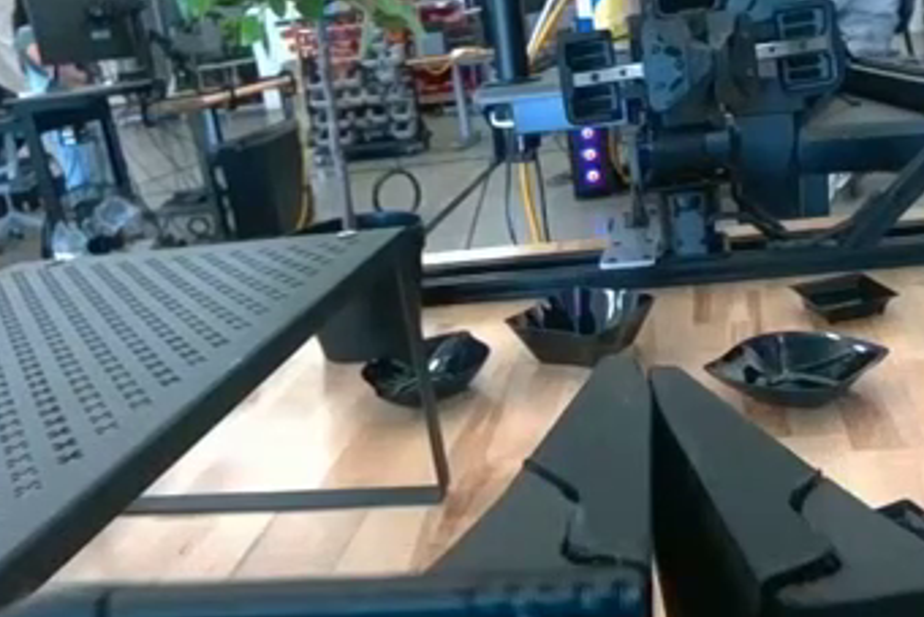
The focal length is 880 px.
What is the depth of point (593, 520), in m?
0.07
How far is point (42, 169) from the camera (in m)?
3.58
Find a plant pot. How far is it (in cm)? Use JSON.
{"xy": [365, 332], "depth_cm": 72.8}
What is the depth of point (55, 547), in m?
0.21
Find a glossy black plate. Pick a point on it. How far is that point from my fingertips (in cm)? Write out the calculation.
Where the fingertips would meet: pixel (657, 401), depth ≈ 11.0 cm
Glossy black plate: pixel (794, 371), depth ≈ 63.9 cm
Ahead = object depth - fingertip depth = 63.9 - 11.0 = 52.9 cm
Right of the fingertips ≈ 14.9 cm
Down from the fingertips ≈ 7.1 cm
Straight-line distance = √(ahead² + right² + down²) = √(52.9² + 14.9² + 7.1²) = 55.4 cm
